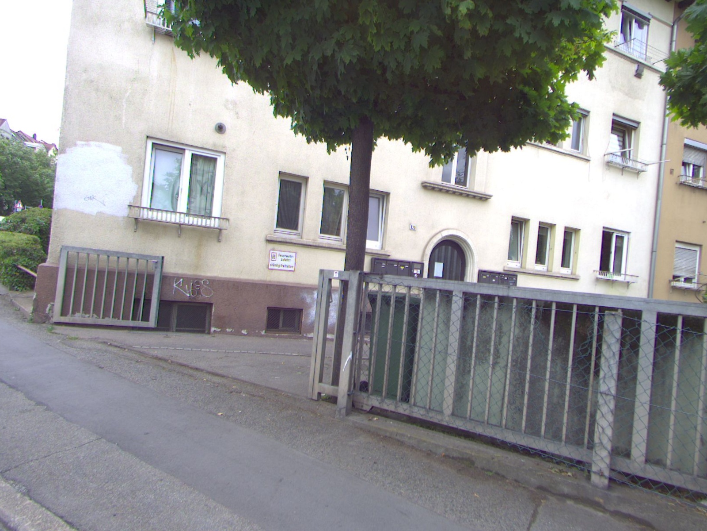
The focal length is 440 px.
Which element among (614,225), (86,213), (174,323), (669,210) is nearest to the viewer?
(86,213)

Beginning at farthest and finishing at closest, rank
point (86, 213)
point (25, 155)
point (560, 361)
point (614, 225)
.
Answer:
point (25, 155), point (614, 225), point (86, 213), point (560, 361)

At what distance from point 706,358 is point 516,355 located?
3.84 ft

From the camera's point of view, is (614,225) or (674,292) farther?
(674,292)

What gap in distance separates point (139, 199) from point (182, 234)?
0.81 m

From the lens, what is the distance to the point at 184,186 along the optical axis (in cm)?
756

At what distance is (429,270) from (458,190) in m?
1.76

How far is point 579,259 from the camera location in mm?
10889

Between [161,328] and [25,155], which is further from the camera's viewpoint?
[25,155]

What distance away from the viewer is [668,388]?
2.70 meters

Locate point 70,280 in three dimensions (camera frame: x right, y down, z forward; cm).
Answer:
(-424, 23, 685)

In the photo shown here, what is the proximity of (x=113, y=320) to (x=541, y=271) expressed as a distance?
8.94 metres

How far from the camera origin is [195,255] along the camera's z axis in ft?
24.9

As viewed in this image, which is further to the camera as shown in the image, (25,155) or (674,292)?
(25,155)

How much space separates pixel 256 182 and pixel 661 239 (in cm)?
1139

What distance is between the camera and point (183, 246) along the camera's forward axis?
751 cm

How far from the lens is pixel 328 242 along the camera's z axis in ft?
28.2

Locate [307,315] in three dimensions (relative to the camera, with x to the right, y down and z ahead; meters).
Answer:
(-0.85, 0.91, 8.20)

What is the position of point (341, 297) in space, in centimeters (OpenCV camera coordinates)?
(-11, 29, 405)

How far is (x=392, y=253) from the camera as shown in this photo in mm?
8917

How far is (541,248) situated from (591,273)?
186 cm

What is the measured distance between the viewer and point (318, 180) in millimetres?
8322

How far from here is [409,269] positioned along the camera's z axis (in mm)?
8899
